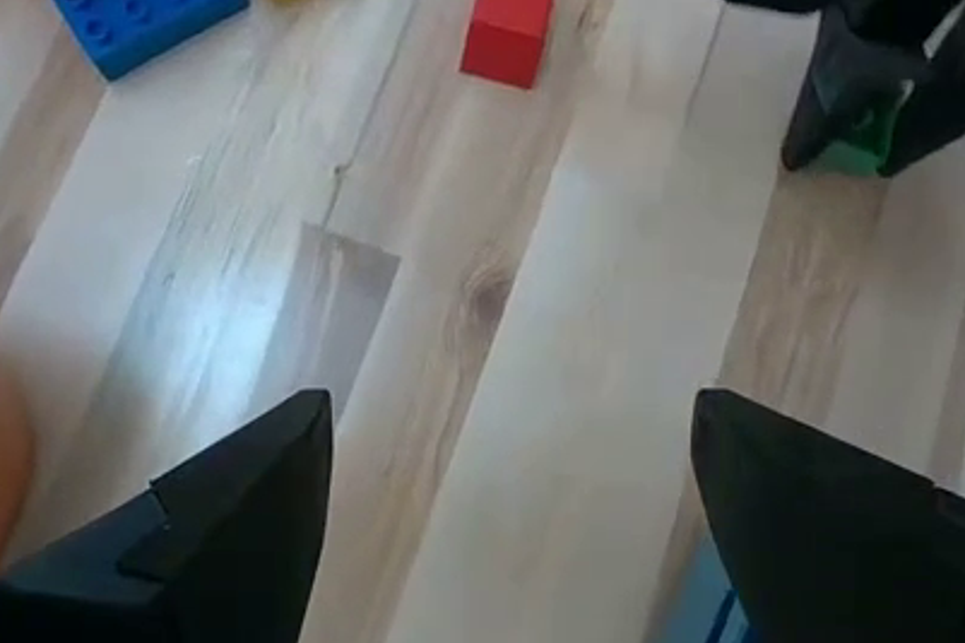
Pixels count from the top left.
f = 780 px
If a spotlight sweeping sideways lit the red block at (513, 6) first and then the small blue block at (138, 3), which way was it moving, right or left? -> Left
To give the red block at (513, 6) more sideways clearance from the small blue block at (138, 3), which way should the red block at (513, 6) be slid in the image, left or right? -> Right
